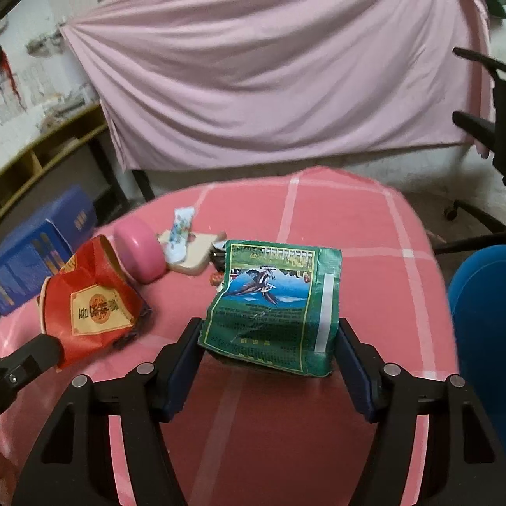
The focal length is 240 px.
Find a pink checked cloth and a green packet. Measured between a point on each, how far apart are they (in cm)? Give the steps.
Pink checked cloth: at (258, 438), depth ≈ 8.7 cm
Green packet: at (273, 313), depth ≈ 9.8 cm
Gap across the image ≈ 6.0 cm
Depth gap = 9.8 − 8.7 = 1.1 cm
Straight-line distance = √(gap across the image² + depth gap²) = √(6.0² + 1.1²) = 6.1 cm
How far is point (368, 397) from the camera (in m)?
0.06
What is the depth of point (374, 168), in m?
0.92
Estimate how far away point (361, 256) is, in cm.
16.7
